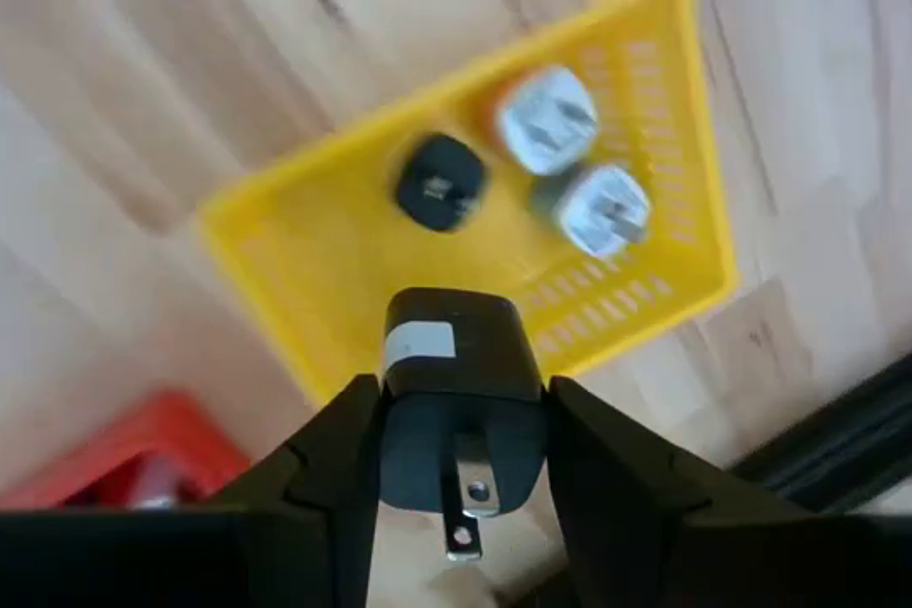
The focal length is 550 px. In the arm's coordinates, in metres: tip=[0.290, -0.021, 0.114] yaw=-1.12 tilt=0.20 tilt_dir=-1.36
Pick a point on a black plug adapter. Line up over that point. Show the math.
Black plug adapter: pixel (446, 397)
Where the gripper would land: (466, 400)
Offset right in the image: about -0.007 m
Offset up in the image: about 0.010 m
Image right, in the arm's axes = (cos(yaw), sin(yaw)) = (cos(-1.12), sin(-1.12)) = (0.436, -0.900)
Image up, in the arm's axes = (-sin(yaw), cos(yaw)) = (0.900, 0.436)
Move = offset right * image right + offset up * image up = -0.007 * (0.436, -0.900) + 0.010 * (0.900, 0.436) = (0.006, 0.011) m
Target = tip + move = (0.290, -0.021) + (0.006, 0.011) = (0.296, -0.010) m
Distance to move = sqrt(0.006^2 + 0.011^2) = 0.013 m
Lined up already (within 0.02 m)? 0.013 < 0.02, so yes
